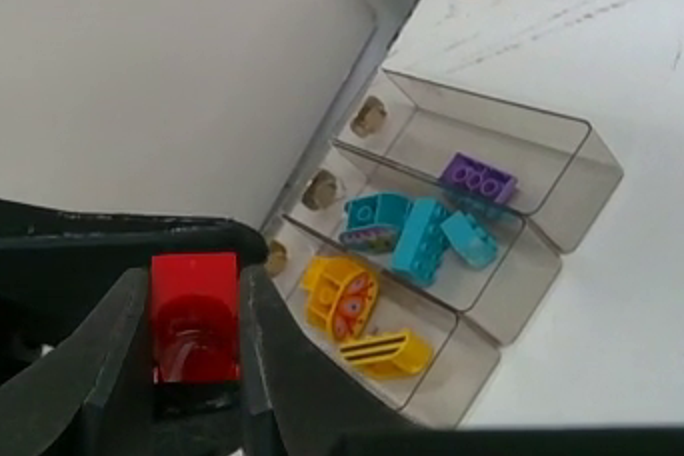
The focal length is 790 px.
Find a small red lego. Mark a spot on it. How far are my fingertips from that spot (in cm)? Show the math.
Where the fingertips would meet: pixel (199, 284), depth ≈ 14.9 cm
Small red lego: pixel (195, 325), depth ≈ 14.1 cm
Forward = object depth - fingertip depth = 14.1 - 14.9 = -0.8 cm
Right of the fingertips ≈ -0.1 cm
Down from the fingertips ≈ 0.6 cm
Total distance = √(forward² + right² + down²) = √((-0.8)² + (-0.1)² + 0.6²) = 1.0 cm
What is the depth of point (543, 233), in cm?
53.8
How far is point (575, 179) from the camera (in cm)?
53.2
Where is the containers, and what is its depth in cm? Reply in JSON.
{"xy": [579, 153], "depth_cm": 52.4}
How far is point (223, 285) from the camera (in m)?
0.141
